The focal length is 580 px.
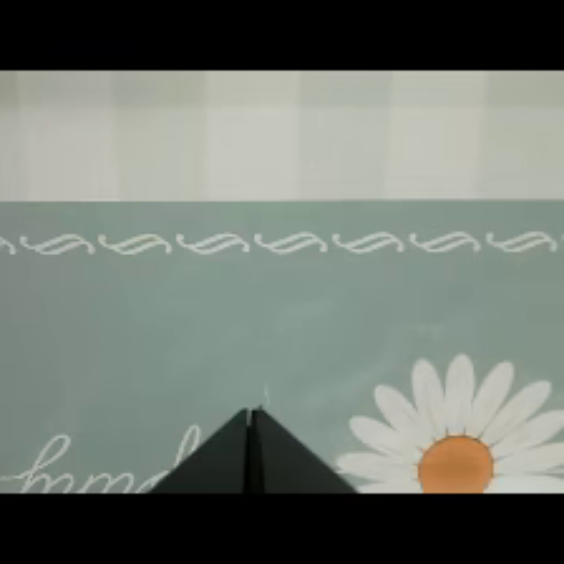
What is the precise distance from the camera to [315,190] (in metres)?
0.267

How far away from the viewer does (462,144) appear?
263 millimetres

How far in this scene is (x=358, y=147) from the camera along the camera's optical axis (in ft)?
0.862

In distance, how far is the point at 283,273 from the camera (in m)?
0.277

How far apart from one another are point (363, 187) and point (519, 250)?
0.082 m

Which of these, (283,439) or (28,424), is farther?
(28,424)

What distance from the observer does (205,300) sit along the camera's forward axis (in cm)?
28.0

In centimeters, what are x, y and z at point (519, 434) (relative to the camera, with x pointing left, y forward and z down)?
(-14.1, 29.8, 6.2)

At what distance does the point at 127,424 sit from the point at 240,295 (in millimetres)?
89

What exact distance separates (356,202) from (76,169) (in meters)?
0.129

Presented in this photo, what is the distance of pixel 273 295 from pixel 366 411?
77mm

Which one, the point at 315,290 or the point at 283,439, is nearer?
the point at 283,439

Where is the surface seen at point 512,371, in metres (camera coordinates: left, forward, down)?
(-0.134, 0.290, 0.029)

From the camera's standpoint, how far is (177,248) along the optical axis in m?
0.273

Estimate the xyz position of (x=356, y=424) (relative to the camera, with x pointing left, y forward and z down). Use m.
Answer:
(-0.057, 0.296, 0.057)

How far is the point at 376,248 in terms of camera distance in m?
0.275

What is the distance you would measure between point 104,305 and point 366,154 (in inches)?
5.60

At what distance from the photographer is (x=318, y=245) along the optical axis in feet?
0.899

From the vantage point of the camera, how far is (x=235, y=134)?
0.855ft

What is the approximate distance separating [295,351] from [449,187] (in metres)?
0.106
